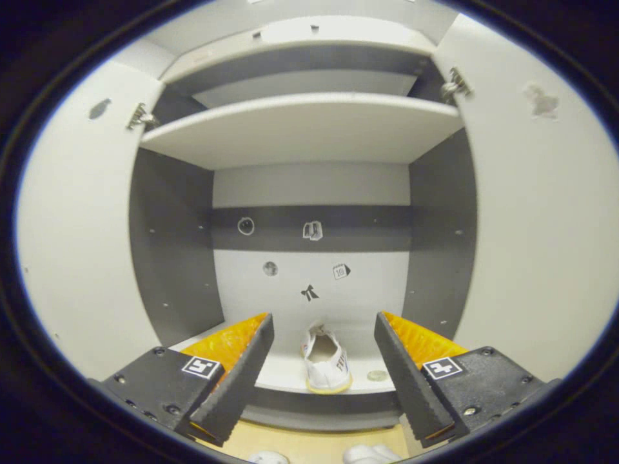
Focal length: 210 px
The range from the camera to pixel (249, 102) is 20.9 cm.
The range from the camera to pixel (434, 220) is 31.5 cm.
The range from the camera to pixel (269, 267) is 50.1 cm.
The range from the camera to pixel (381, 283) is 46.7 cm.
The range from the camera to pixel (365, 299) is 47.4 cm.
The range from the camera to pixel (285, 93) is 36.8 cm.
